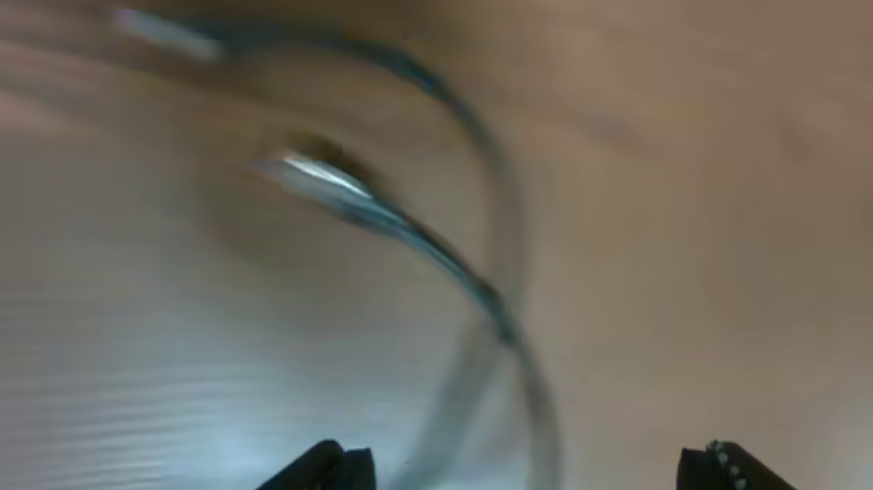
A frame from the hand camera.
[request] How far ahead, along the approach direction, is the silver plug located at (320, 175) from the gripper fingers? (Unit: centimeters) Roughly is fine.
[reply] 12
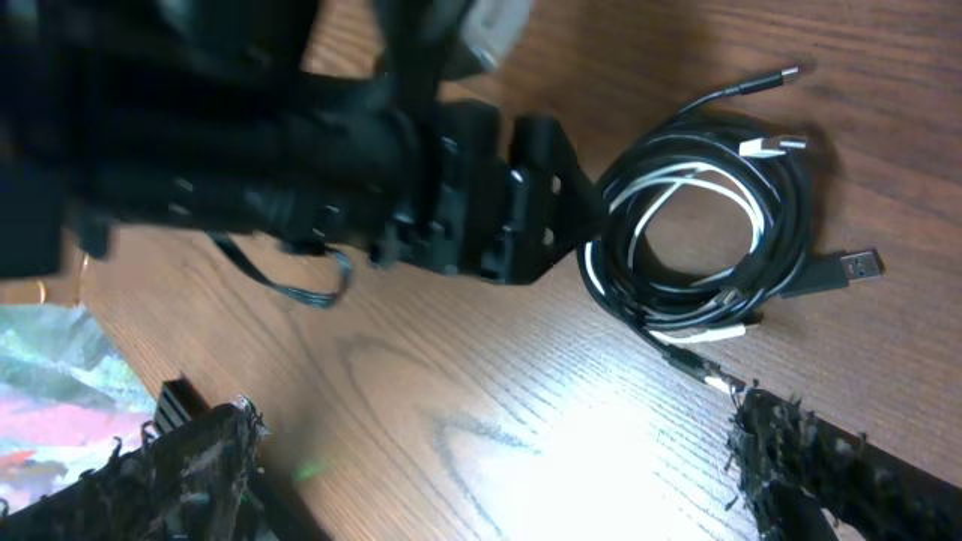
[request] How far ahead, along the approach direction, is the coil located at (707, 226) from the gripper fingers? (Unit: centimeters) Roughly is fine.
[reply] 17
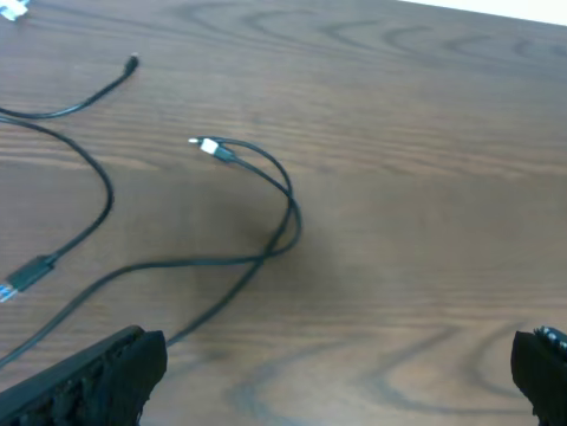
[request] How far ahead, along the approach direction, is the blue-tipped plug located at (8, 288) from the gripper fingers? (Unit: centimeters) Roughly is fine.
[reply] 17
